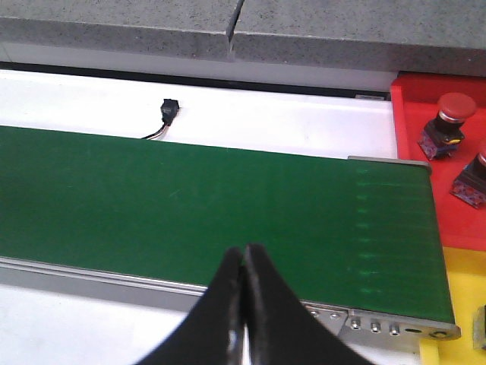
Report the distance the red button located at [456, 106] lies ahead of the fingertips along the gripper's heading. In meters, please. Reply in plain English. I'd say 0.30 m.
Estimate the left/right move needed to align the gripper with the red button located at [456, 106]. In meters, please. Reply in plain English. 0.22 m right, more or less.
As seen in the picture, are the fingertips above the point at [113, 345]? Yes.
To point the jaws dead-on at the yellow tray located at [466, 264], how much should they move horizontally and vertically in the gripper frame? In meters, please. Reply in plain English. You'd move 0.21 m right and 0.13 m down.
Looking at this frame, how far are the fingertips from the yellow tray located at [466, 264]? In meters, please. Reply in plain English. I estimate 0.32 m.
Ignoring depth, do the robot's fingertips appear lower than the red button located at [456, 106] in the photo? Yes.
